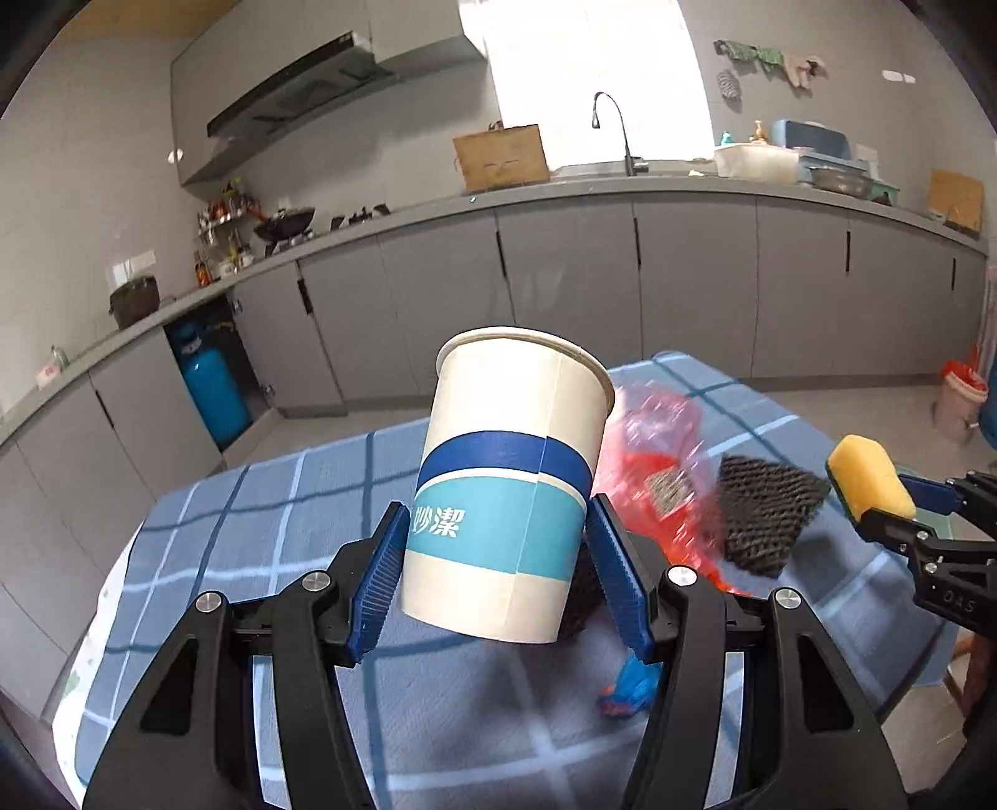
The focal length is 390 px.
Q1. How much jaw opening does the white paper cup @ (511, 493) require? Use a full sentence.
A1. The white paper cup @ (511, 493) is approximately 49 mm in width.

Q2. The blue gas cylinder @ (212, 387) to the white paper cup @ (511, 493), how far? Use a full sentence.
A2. In the real scene, the blue gas cylinder @ (212, 387) and the white paper cup @ (511, 493) are separated by 1877 mm, point to point.

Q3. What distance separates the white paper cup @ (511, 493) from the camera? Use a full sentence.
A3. From the viewpoint of this photo, the white paper cup @ (511, 493) is 95 mm away.

